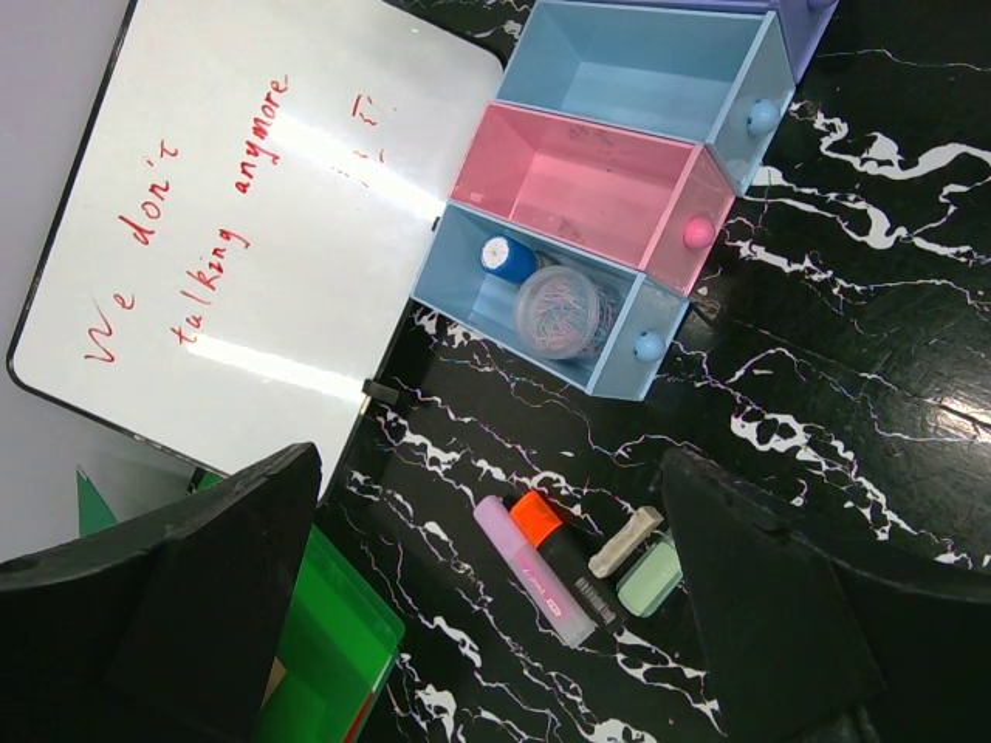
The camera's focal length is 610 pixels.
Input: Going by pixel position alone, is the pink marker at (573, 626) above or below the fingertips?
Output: below
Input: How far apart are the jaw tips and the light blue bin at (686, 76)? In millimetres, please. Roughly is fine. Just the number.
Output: 370
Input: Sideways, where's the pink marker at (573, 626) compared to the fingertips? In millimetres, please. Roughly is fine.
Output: 51 right
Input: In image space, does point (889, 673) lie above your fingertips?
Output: no
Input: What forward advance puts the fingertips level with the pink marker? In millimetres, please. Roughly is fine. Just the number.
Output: 49
